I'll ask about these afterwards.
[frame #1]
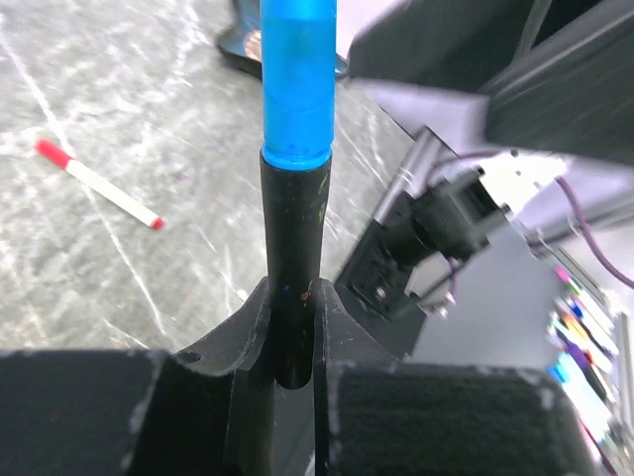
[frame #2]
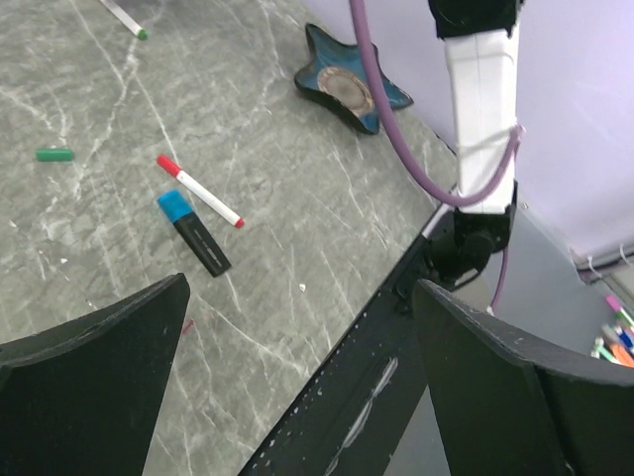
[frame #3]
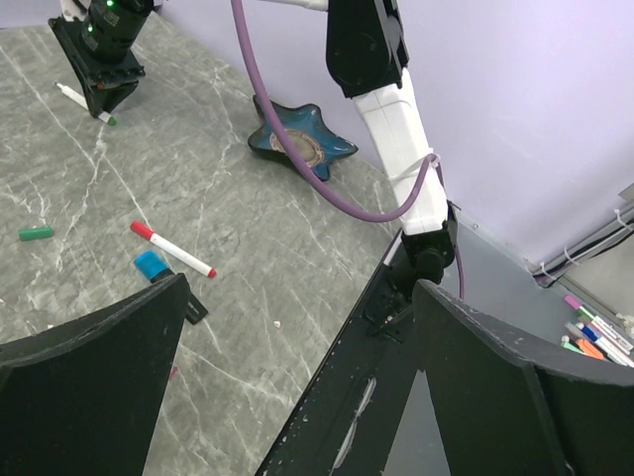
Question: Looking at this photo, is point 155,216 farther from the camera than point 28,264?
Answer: yes

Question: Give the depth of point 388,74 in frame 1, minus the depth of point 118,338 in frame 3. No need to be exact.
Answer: 39 mm

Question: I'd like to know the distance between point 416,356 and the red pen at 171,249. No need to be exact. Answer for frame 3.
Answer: 359 mm

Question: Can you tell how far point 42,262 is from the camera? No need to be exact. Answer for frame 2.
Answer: 354 mm

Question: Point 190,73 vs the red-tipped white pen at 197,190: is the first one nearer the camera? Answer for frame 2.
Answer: no

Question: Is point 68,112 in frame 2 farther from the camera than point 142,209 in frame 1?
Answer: yes

